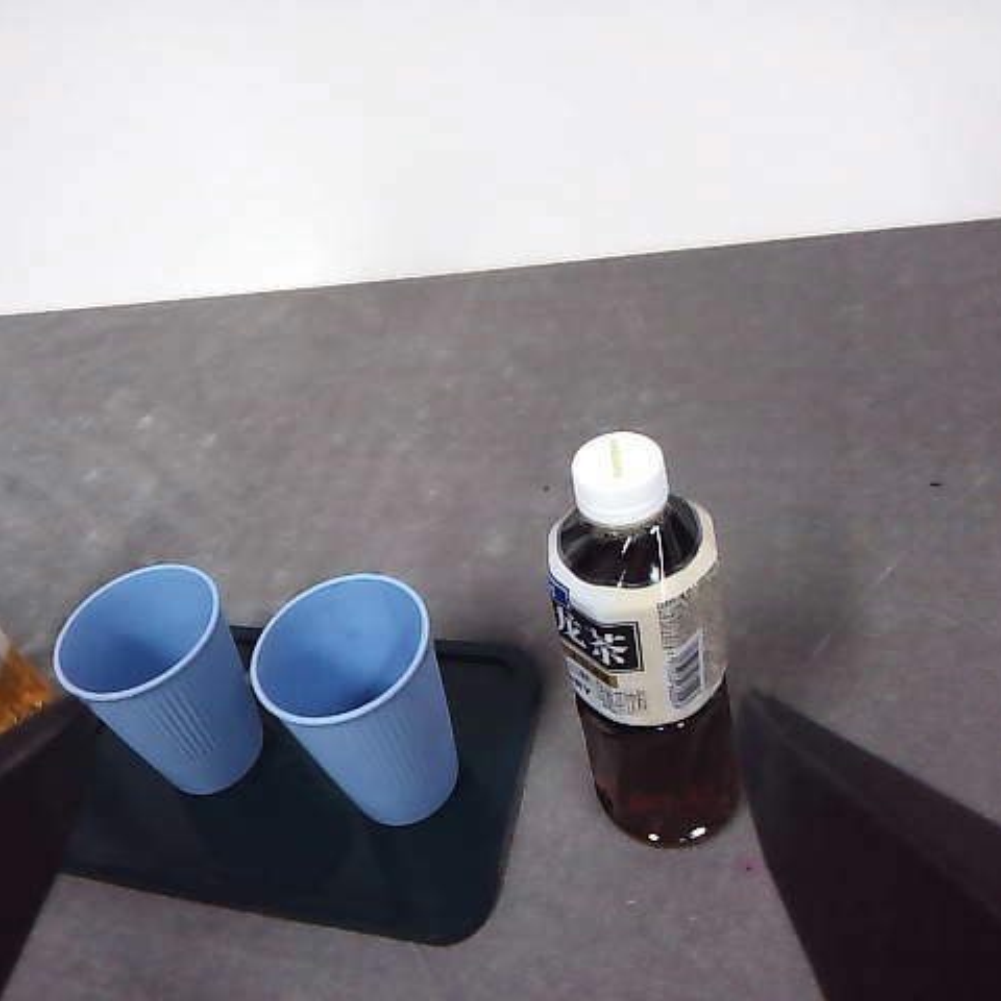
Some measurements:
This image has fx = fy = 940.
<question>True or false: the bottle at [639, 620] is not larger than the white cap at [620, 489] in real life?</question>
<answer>false</answer>
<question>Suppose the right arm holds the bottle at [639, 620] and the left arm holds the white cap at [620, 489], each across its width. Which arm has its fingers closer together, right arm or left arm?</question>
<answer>left arm</answer>
